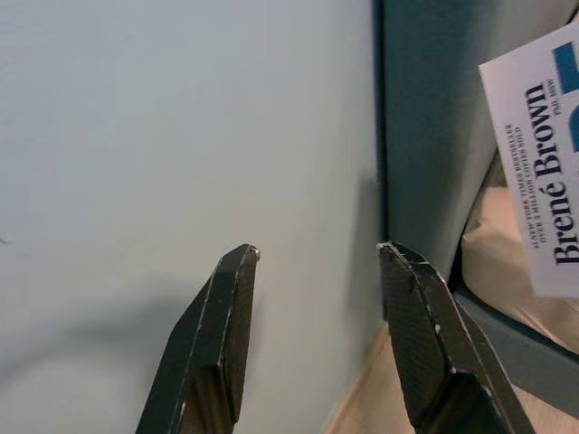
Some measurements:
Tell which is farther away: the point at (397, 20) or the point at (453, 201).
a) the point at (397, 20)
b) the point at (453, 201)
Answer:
b) the point at (453, 201)
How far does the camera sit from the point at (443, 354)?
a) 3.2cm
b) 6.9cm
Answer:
b) 6.9cm
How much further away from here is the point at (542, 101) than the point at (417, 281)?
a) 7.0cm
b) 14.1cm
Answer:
b) 14.1cm
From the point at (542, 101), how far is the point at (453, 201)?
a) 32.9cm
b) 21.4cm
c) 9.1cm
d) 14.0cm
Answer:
b) 21.4cm
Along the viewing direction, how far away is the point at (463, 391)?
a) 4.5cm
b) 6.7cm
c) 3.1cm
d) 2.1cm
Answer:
b) 6.7cm
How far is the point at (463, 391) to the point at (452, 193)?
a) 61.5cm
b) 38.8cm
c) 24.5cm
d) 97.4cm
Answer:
b) 38.8cm
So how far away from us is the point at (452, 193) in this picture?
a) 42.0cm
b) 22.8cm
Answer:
a) 42.0cm
